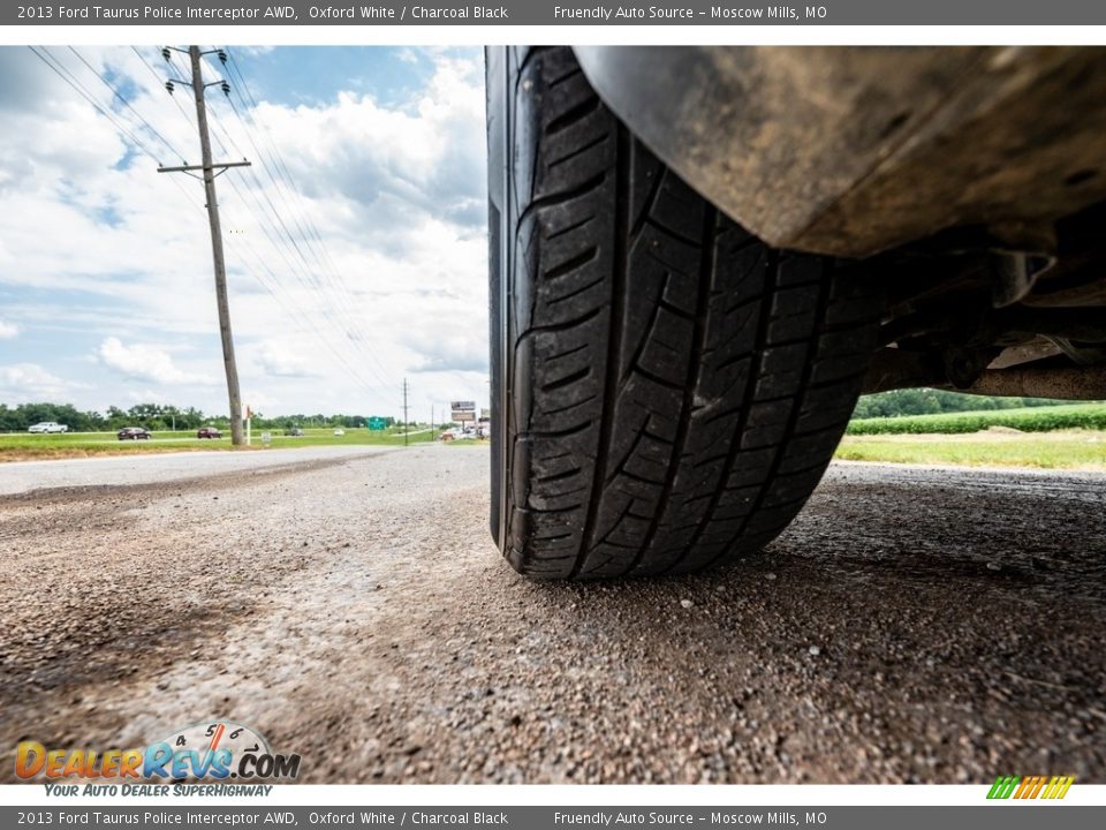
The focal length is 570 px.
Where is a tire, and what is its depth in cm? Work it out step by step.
Pixel: (644, 347)
Edges: (533, 52), (722, 559)
Size in pixels = √((722 − 533)² + (559 − 52)²) = 541 px
Physical size ≈ 46.0 cm
Depth = focal length × physical size / size in pixels = 570 × 46.0 / 541 = 48.5 cm
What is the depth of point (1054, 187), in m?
0.391
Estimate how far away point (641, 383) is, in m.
0.482
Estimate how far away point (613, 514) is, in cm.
50.7
